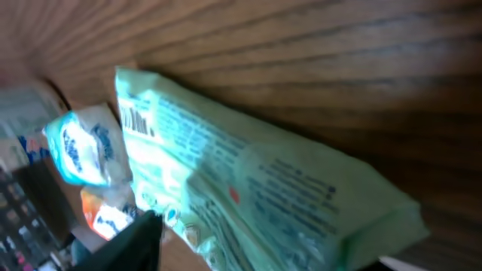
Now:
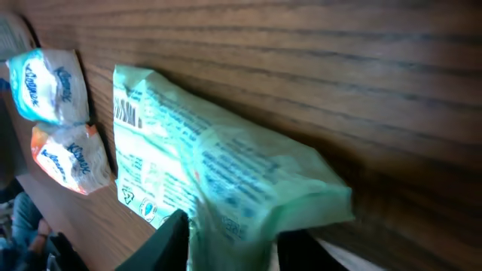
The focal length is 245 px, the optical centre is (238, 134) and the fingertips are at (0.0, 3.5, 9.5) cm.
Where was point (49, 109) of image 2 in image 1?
[94, 172]
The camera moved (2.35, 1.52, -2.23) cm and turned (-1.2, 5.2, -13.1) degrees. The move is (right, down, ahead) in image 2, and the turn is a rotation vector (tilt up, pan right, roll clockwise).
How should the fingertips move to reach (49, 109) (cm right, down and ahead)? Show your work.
In image 1: (94, 172)
Lens distortion: small
Without the rotation = (94, 172) rotated by (1.2, -5.2, 13.1) degrees = (58, 131)
Shift in y = 131 − 109 = 22 px
Pixels from centre = 131 − 134 = -3 px
Depth = (focal length × move down − pixels from centre × move ahead) ÷ shift = (245 × 1.52 − (-3) × (-2.23)) ÷ 22 = (372.4 − 6.69) ÷ 22 = 365.71 ÷ 22 = 16.6 cm
Right of the camera ≈ -13.0 cm
Down from the camera ≈ -1.7 cm
From the fingertips = (right, down, depth) − fingertips = (-13.0, -1.7, 16.6) − (0.0, 3.5, 9.5) = (-13.0, -5.2, 7.1) cm
Would closing now pinch that exact spot? no
